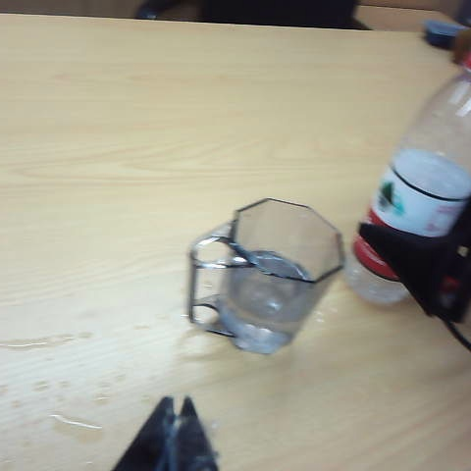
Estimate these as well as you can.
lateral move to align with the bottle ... 16.8 cm to the right
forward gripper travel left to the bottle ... 25.1 cm
